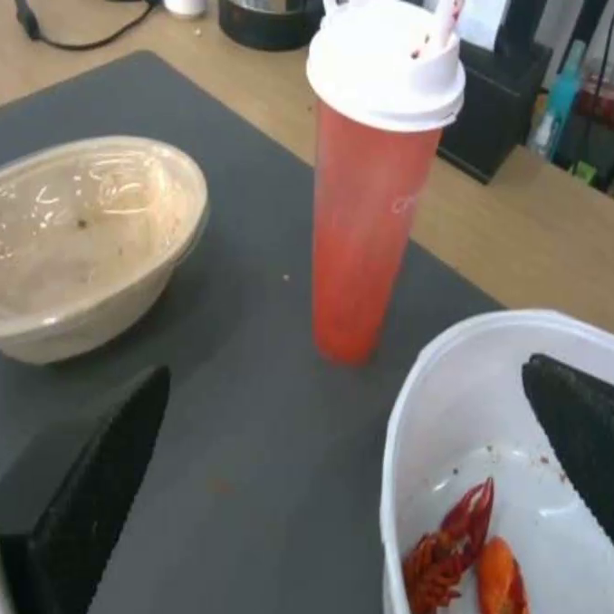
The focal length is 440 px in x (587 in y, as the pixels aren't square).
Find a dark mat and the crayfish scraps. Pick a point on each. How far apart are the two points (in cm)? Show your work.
Dark mat: pixel (236, 507), depth ~ 29.3 cm
Crayfish scraps: pixel (453, 551), depth ~ 27.2 cm
Offset across the image ~ 13.9 cm
Depth offset = 29.3 - 27.2 = 2.1 cm
Straight-line distance = sqrt(offset across the image**2 + depth offset**2) = sqrt(13.9**2 + 2.1**2) = 14.1 cm
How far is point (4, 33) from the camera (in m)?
0.598
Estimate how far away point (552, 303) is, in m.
0.439
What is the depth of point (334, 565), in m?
0.281
